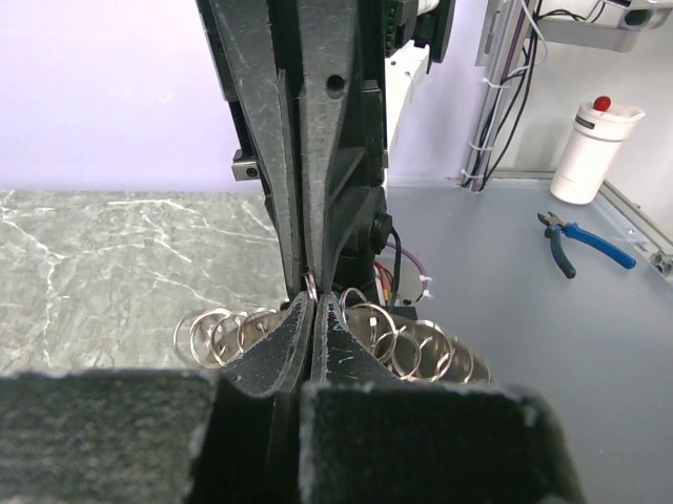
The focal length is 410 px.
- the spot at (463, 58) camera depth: 65.9 cm
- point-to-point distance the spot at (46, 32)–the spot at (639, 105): 101.3 cm
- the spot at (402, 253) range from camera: 59.6 cm
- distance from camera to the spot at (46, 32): 60.1 cm
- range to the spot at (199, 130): 70.3 cm
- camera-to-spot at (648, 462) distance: 37.5 cm
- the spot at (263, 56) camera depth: 14.8 cm
